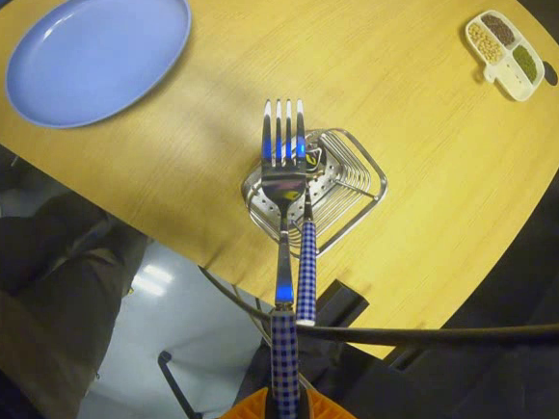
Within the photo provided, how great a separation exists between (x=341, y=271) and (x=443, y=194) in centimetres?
17.0

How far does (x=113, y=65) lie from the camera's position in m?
0.263

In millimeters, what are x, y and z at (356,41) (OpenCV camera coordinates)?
(81, -224, 304)

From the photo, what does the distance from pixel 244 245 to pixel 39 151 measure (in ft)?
0.893

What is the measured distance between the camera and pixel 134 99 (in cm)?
26.5

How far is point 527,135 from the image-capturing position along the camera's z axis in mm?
357

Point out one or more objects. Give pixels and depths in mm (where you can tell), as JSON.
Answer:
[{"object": "table", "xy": [359, 55], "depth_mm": 308}, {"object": "fork", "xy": [283, 200]}, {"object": "blue plate", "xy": [90, 55]}, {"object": "wire cutlery holder", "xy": [339, 186]}, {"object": "spoon", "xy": [306, 268]}, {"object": "seed tray", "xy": [506, 53]}]

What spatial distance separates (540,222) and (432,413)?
2.006 feet

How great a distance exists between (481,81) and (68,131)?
0.500 meters

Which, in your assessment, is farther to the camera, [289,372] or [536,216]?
[536,216]

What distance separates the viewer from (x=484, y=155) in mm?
354

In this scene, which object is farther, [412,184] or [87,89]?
[412,184]

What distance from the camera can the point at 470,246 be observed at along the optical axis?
1.242 ft

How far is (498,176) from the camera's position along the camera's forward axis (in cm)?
36.3

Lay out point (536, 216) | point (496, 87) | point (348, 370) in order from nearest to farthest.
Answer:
point (496, 87), point (536, 216), point (348, 370)

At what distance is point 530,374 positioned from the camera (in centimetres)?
42.2

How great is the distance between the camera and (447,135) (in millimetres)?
341

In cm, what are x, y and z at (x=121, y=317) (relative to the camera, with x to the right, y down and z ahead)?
(-61.3, 44.2, 103.7)
